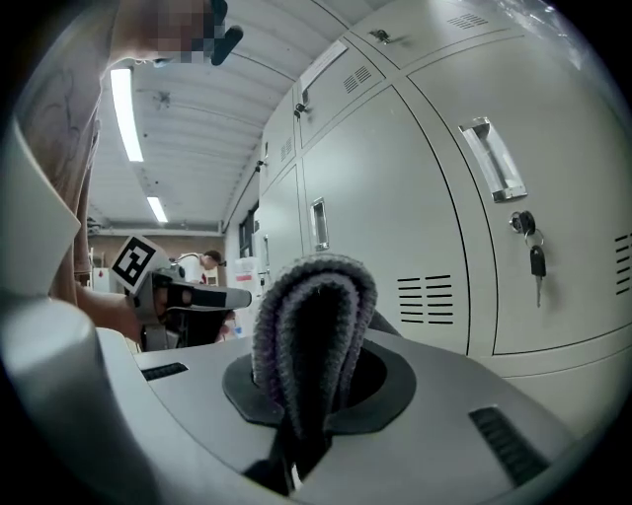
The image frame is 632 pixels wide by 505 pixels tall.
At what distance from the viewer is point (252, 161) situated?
79.60 inches

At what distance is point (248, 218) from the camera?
3514mm

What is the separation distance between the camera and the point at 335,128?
26.5cm

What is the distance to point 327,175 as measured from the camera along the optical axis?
0.284 m

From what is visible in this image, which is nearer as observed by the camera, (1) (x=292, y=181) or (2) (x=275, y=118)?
(1) (x=292, y=181)

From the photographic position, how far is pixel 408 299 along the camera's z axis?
0.172 meters

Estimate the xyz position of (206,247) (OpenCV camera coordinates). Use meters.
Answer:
(-3.520, -0.124, 3.924)

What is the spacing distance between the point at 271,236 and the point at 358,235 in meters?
0.344

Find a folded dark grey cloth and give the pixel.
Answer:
(310, 336)

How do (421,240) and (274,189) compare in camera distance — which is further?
(274,189)

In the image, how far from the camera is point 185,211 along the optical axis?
9.918 ft

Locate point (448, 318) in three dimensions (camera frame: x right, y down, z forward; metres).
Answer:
(0.146, 0.077, 0.132)

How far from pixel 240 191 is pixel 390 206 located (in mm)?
3219

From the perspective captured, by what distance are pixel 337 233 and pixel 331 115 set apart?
0.280 m

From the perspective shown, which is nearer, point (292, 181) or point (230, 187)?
point (292, 181)

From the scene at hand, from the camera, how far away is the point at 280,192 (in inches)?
17.18

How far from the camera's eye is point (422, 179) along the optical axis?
15.6 cm

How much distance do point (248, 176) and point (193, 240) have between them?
3.108 m
